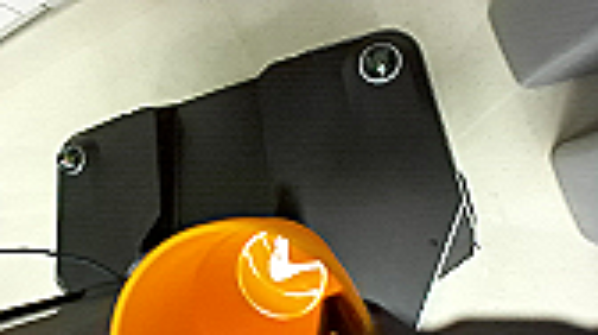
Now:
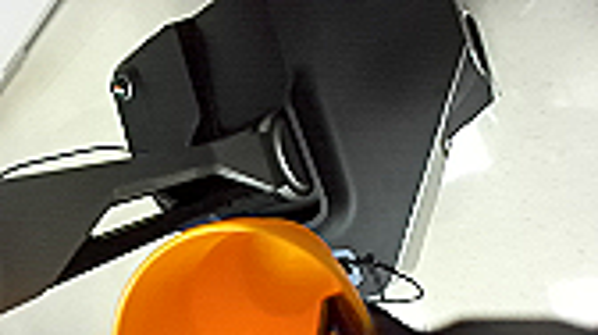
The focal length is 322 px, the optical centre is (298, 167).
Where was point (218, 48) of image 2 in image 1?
[198, 140]
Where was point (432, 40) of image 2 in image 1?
[429, 185]
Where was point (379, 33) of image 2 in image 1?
[376, 166]
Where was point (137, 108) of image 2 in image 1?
[82, 186]
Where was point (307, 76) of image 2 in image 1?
[296, 193]
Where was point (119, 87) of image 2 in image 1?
[68, 160]
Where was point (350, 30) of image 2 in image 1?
[348, 157]
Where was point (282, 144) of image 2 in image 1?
hidden
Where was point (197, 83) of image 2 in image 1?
[165, 173]
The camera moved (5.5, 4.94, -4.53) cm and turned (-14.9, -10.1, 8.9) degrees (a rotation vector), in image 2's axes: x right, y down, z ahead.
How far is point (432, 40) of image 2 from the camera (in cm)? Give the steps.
Match in image 1: (429, 185)
Lens distortion: small
With the camera's turn undone = (429, 185) rotated by (14.9, 10.1, -8.9) degrees = (501, 70)
Shift in x = 501 - 432 = 69 px
Pixels from centre = 501 - 298 = 203 px
Depth = (focal length × move right - pixels from centre × move ahead) / shift = (322 × 5.5 - 203 × (-4.53)) / 69 = (1771 - (-919.59)) / 69 = 2690.59 / 69 = 39.0 cm
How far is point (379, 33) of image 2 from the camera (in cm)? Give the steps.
Match in image 1: (376, 166)
Lens distortion: small
With the camera's turn undone = (376, 166) rotated by (14.9, 10.1, -8.9) degrees = (436, 59)
Shift in x = 436 - 379 = 57 px
Pixels from centre = 436 - 298 = 138 px
Depth = (focal length × move right - pixels from centre × move ahead) / shift = (322 × 5.5 - 138 × (-4.53)) / 57 = (1771 - (-625.14)) / 57 = 2396.14 / 57 = 42.0 cm
